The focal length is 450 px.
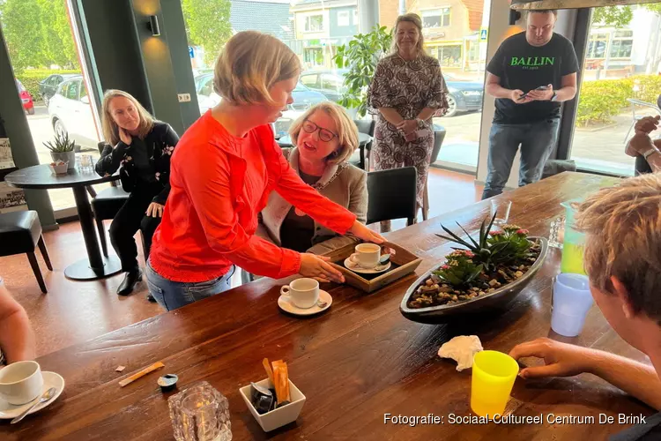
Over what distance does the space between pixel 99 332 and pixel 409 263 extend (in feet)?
6.58

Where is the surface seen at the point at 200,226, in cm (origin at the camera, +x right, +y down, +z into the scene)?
(-40, 2, 137)

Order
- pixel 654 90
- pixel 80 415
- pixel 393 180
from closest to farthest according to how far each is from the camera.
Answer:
1. pixel 80 415
2. pixel 393 180
3. pixel 654 90

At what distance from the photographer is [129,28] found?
4.24 meters

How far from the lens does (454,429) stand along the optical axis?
2.81 ft

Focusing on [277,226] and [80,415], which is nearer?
[80,415]

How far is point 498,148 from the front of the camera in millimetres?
3355

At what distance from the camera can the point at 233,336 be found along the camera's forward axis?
1.13 metres

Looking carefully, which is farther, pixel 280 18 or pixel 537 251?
pixel 280 18

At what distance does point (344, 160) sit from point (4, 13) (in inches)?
146

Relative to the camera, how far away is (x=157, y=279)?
4.89 feet

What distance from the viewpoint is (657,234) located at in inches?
24.1

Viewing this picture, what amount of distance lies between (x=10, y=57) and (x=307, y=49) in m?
3.45

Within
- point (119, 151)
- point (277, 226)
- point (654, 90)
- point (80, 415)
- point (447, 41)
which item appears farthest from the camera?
point (447, 41)

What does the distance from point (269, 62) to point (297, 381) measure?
2.61ft

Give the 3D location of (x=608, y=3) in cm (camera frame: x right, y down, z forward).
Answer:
(64, -50, 103)

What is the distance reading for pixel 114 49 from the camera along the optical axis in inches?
166

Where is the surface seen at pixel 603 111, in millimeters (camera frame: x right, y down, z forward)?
(2569, -1025, 4199)

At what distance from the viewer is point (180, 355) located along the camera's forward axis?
41.6 inches

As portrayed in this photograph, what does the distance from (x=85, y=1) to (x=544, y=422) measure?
472cm

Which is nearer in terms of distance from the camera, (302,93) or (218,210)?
(218,210)

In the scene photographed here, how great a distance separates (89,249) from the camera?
3.28m

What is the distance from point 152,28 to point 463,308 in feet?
13.7
